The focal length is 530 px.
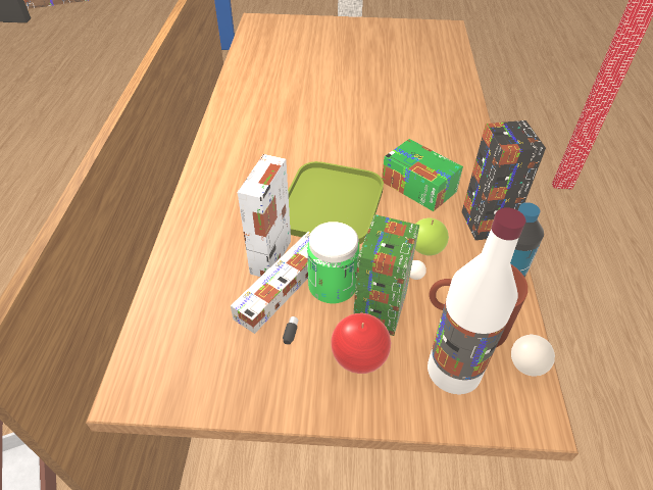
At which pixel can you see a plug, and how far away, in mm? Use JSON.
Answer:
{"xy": [290, 331], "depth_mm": 772}

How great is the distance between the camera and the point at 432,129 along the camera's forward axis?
1.15 metres

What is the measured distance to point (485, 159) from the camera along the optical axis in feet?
2.77

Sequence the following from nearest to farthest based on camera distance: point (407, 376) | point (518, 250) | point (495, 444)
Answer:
point (495, 444) < point (407, 376) < point (518, 250)

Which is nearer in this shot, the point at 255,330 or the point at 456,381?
the point at 456,381

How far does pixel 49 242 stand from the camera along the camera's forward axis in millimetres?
734

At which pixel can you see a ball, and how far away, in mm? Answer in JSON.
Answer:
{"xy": [533, 355], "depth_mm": 708}

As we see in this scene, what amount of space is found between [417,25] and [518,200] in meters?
0.84

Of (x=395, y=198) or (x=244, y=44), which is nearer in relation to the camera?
(x=395, y=198)

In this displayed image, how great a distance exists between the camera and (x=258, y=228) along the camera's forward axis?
77.4 cm

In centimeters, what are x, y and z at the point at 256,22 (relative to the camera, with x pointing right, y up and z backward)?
(-19.8, 62.8, -149.1)

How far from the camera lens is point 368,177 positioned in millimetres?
1032

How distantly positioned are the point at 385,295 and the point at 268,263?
0.20 meters

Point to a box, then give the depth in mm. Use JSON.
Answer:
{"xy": [272, 288], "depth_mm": 799}

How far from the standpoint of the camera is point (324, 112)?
1188 millimetres

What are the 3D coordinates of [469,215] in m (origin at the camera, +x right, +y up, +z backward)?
(0.254, 0.052, -0.933)

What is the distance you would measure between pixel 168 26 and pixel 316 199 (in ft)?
1.84

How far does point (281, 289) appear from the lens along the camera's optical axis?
79.8 centimetres

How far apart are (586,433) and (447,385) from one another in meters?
1.07

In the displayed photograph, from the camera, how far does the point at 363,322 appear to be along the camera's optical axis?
712 millimetres
